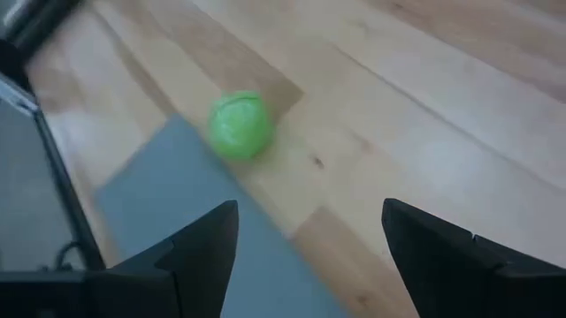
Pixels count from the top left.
> Tell me: point (478,193) or point (362,117), which is nearer the camera?
Point (478,193).
> Estimate how far from the lens point (103,94) is.
0.346 metres.
> How far away does point (229,114) sit from the point where this was shot?
0.207 metres.
> Answer this for the image: point (34,182) closer to the camera than point (221,165)?
No.
> How far does the camera sit from point (415,277)?
0.084 metres.
